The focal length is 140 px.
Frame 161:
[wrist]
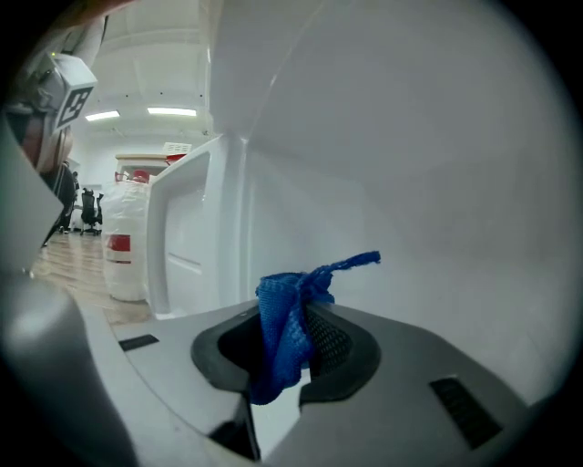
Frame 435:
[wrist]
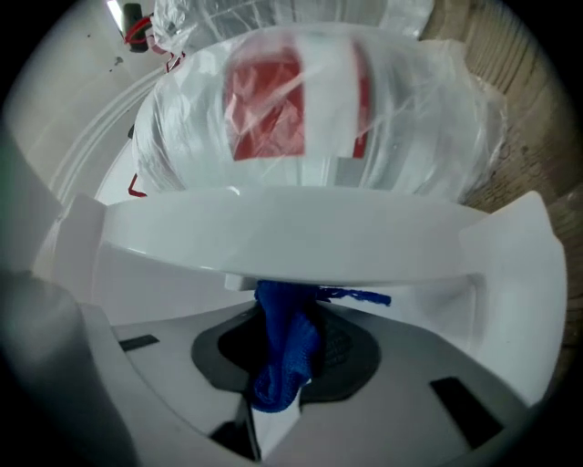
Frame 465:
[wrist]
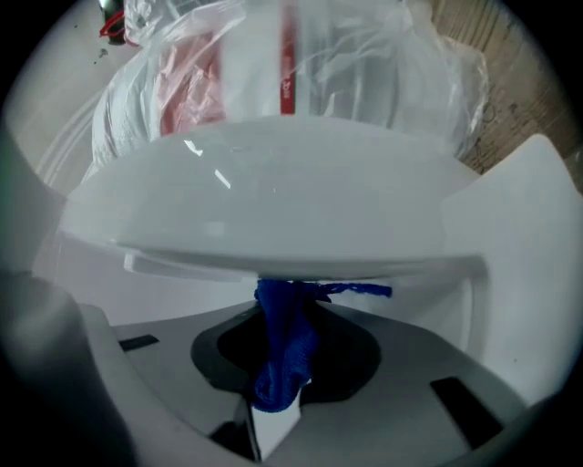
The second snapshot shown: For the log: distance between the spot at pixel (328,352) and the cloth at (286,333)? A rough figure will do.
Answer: That's roughly 3cm.
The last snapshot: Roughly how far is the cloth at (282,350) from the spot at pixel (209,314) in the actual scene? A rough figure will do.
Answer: roughly 5cm
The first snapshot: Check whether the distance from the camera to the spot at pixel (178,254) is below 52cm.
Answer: yes
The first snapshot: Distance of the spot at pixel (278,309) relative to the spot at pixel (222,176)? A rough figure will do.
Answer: About 13cm apart.
